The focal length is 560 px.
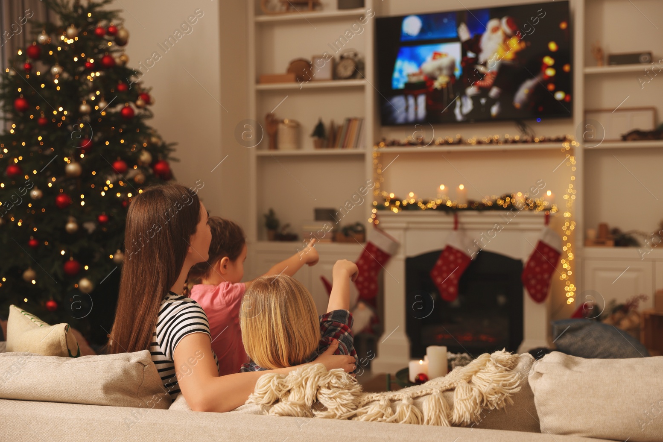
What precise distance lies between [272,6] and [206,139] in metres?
1.28

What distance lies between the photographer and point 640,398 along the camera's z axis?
0.91 meters

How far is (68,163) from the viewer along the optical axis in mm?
2934

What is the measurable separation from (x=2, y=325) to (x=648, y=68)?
3.94 meters

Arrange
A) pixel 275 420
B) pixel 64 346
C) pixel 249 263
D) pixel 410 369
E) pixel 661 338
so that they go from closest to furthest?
pixel 275 420 → pixel 64 346 → pixel 410 369 → pixel 661 338 → pixel 249 263

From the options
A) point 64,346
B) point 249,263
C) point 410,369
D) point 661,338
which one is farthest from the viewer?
point 249,263

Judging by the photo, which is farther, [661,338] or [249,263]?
[249,263]

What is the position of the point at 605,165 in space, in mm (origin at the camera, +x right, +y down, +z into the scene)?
(1902, -388, 3866)

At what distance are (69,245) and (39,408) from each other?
196 cm

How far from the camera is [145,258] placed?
1349 millimetres

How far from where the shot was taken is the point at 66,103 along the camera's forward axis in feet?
9.74

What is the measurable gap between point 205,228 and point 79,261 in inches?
76.9

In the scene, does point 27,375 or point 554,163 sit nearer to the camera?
point 27,375

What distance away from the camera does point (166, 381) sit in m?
1.30

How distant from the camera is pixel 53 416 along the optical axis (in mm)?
1114

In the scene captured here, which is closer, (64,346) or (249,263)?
(64,346)

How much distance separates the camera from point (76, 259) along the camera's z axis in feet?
10.1

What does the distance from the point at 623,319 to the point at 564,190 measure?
96 cm

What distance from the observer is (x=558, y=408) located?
95 cm

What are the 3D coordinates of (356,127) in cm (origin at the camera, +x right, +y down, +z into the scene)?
(19, -70, 417)

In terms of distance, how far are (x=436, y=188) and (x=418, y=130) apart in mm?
460

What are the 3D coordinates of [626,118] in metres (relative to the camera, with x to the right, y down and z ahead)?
(2.00, -0.70, 3.78)

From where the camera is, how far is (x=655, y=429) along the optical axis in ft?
2.97
